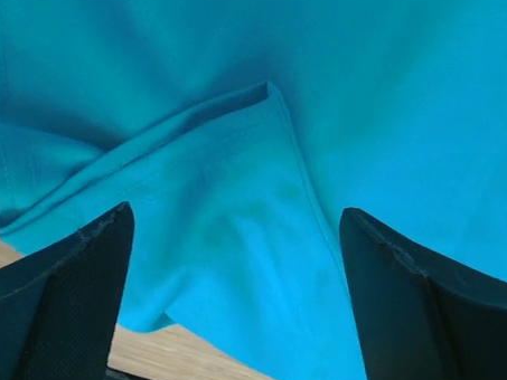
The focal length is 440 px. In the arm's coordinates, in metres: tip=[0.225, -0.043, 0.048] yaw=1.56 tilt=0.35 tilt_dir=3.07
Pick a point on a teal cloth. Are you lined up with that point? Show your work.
Teal cloth: at (244, 66)
Going straight down, the gripper lands at: (238, 173)
Gap right in the image ≈ 0.003 m
Gap up in the image ≈ 0.040 m
Image right, in the arm's axes = (cos(yaw), sin(yaw)) = (cos(1.56), sin(1.56)) = (0.011, 1.000)
Image up, in the arm's axes = (-sin(yaw), cos(yaw)) = (-1.000, 0.011)
Move = gap right · image right + gap up · image up = 0.003 · (0.011, 1.000) + 0.040 · (-1.000, 0.011) = (-0.040, 0.003) m
Target = tip + move = (0.225, -0.043) + (-0.040, 0.003) = (0.185, -0.040) m
Distance to move = √((-0.040)² + 0.003²) = 0.040 m
Lined up (within 0.02 m)? 0.040 ≥ 0.02, so no
